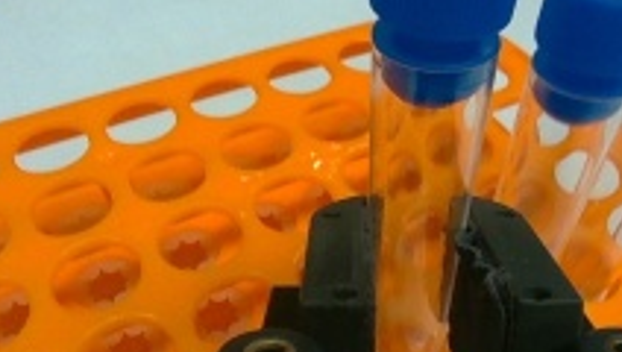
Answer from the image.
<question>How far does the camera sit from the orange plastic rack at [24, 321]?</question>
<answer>I'd estimate 131 millimeters.</answer>
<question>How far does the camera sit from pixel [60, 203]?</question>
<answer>I'd estimate 152 millimeters.</answer>
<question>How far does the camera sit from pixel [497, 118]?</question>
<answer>I'd estimate 170 millimeters.</answer>
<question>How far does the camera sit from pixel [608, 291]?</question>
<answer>I'd estimate 125 millimeters.</answer>
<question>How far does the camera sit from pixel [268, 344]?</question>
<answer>I'd estimate 72 millimeters.</answer>
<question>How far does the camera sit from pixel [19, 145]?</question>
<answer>I'd estimate 165 millimeters.</answer>
